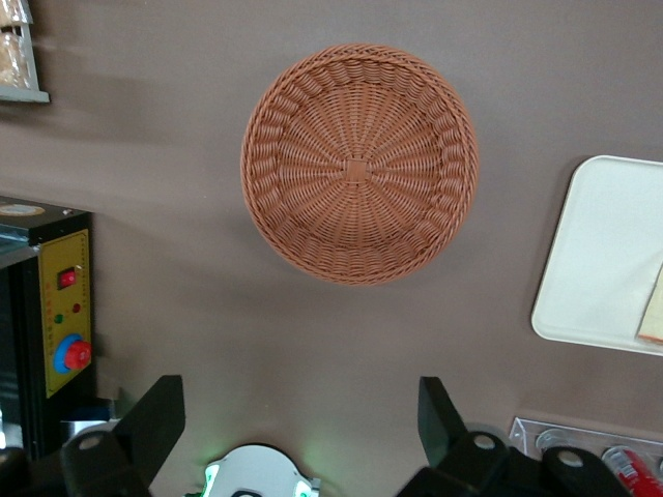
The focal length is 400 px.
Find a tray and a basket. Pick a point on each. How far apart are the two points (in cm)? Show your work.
Tray: at (601, 259), depth ≈ 55.5 cm
Basket: at (361, 163), depth ≈ 53.7 cm
Offset in the image plane ≈ 36.0 cm
Depth offset = 55.5 - 53.7 = 1.8 cm
Total distance = √(offset in the image plane² + depth offset²) = √(36.0² + 1.8²) = 36.0 cm
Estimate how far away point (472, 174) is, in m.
0.484
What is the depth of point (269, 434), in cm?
68.6
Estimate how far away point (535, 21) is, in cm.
48.1
